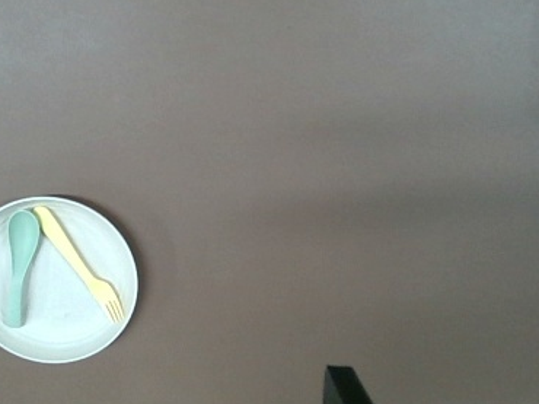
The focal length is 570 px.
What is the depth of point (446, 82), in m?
0.61
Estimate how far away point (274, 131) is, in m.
0.62
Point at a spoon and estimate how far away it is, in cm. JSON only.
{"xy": [22, 225], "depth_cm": 62.6}
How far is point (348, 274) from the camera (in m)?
0.66
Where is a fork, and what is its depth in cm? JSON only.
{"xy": [104, 293], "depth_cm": 65.2}
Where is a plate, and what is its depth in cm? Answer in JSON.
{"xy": [64, 330], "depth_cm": 66.8}
